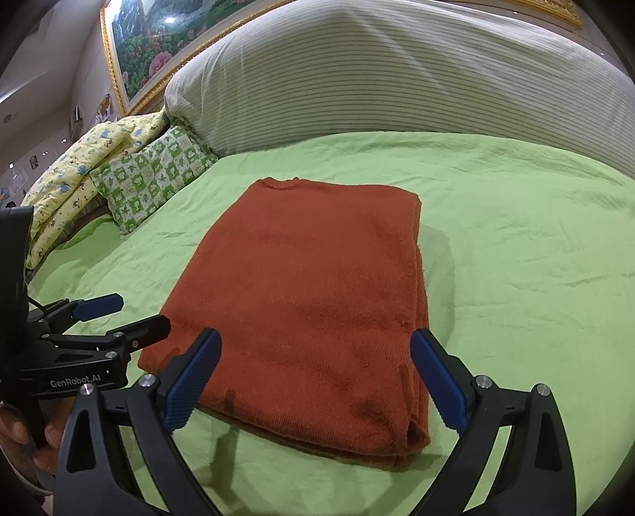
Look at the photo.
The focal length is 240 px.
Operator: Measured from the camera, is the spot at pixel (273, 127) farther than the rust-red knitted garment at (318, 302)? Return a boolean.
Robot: true
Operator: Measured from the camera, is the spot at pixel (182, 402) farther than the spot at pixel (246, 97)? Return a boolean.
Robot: false
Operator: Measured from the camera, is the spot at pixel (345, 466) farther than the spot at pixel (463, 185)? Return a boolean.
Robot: false
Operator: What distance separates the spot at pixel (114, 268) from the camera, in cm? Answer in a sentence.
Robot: That's 35.5 centimetres.
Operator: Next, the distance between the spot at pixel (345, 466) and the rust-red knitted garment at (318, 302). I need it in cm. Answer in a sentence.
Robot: It comes to 11.8 centimetres.
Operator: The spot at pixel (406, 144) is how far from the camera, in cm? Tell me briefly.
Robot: Depth: 37.4 centimetres.
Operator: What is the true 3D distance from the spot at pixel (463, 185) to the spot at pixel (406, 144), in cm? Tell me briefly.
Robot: Roughly 14.1 centimetres in a straight line.
